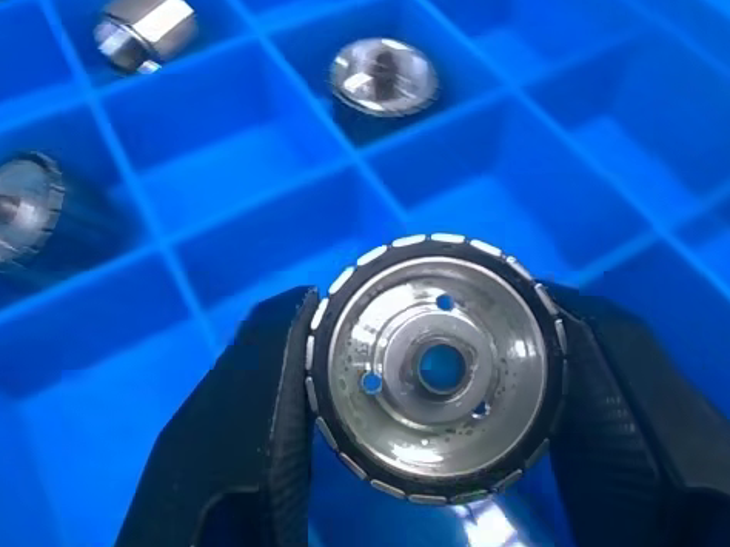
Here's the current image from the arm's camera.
**Guess how far point (601, 31) is from the lens. I need it in centimeters.**
19.0cm

**what depth is point (259, 46) at
I need it in centimeters.**
18.1cm

**How far is the flanged metal roller near (438, 367) from me, looking through this camera (centimeters)?**
8.3cm

**am i right that point (541, 373) is further from camera than point (448, 188)**
no

**Between point (325, 364) and point (182, 275), what's closest to the camera?**
point (325, 364)

**What's the 3D distance point (259, 46) to point (261, 93) (centimeters)?**
1.6cm

**How far is point (261, 93) from where the picture was taken (centimeters)?**
19.3cm

**Please estimate how far the flanged metal roller near (438, 367) lies from point (541, 373). I need it in centimeters.**
1.4cm

